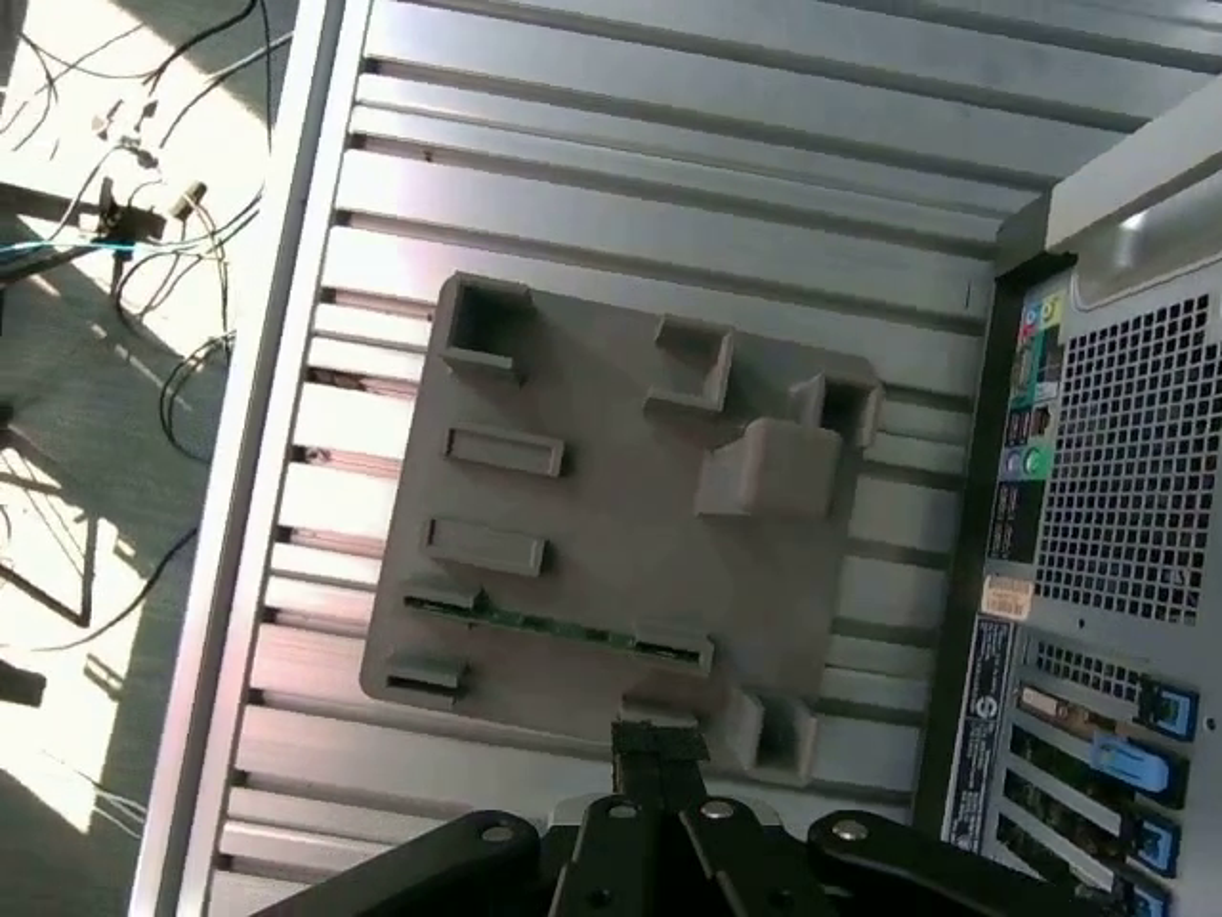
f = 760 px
Ignore everything else; how wide is the grey plastic holder tray located at <631, 482>?
[1] 0.215 m [2] 0.126 m
Answer: 1
